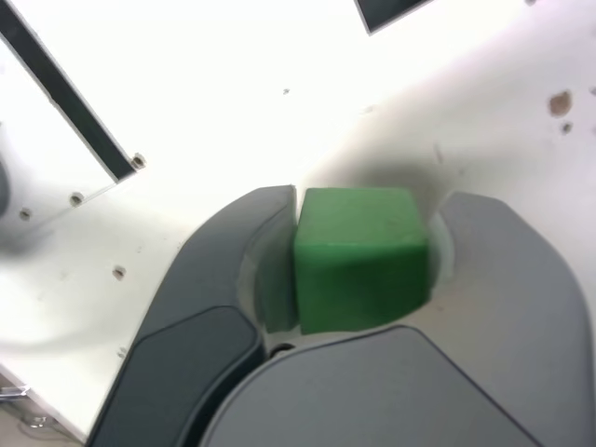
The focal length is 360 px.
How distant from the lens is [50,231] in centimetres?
28.3

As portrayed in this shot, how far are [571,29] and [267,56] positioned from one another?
151mm

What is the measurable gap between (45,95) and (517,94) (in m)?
0.280

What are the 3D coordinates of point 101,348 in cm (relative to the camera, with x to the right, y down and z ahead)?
(-18.7, 12.0, 34.8)

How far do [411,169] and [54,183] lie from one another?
0.248 m

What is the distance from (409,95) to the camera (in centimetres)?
20.0

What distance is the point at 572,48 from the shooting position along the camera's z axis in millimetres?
179

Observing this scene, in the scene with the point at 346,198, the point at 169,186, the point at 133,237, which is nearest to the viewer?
the point at 346,198

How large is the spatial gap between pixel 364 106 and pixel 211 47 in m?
0.092

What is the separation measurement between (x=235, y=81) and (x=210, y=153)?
0.048m

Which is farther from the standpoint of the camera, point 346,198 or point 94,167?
point 94,167

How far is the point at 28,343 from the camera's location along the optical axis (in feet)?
1.179

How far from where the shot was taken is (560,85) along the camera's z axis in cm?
18.7

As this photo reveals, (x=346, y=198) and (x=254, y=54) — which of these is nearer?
(x=346, y=198)

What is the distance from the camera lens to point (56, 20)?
0.675 ft

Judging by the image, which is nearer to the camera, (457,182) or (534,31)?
(534,31)

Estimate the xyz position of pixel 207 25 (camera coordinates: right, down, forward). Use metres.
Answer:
(-0.048, -0.108, 0.196)

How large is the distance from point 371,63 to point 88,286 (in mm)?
281

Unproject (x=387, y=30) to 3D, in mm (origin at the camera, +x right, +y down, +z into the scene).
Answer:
(48, -100, 186)

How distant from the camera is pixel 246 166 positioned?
0.767ft

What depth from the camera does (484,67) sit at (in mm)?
188

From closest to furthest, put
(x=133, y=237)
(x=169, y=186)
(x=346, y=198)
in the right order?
(x=346, y=198) → (x=169, y=186) → (x=133, y=237)

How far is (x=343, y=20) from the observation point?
0.612 feet
